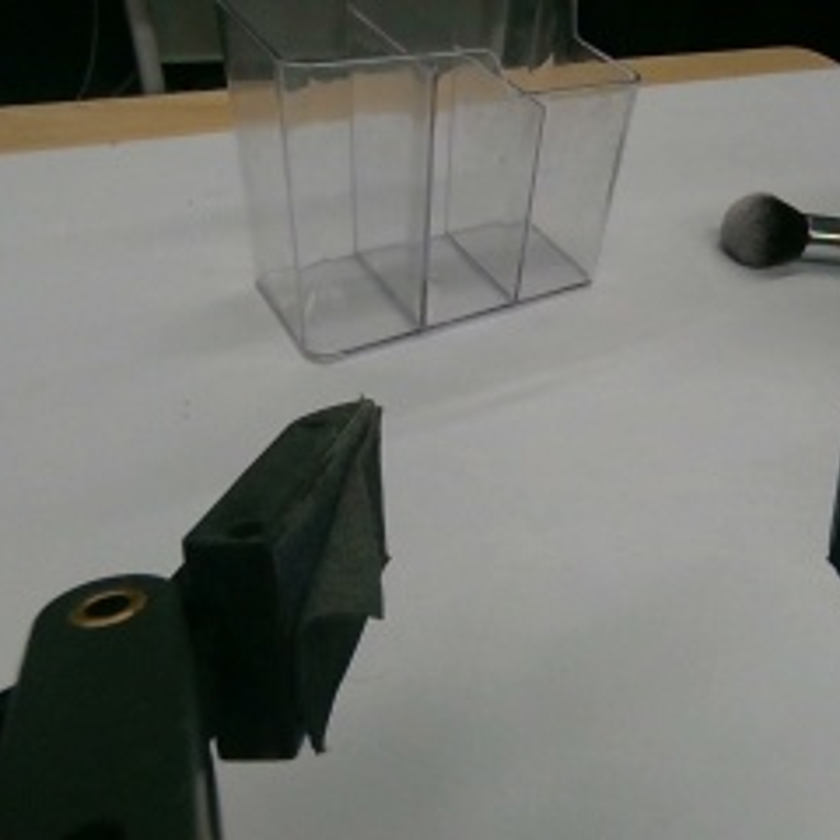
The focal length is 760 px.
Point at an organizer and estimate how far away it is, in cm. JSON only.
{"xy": [428, 113], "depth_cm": 22.1}
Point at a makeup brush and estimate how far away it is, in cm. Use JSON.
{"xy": [775, 236], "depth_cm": 34.2}
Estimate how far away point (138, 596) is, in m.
0.067
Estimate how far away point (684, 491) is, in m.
0.245
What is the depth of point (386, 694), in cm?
18.2
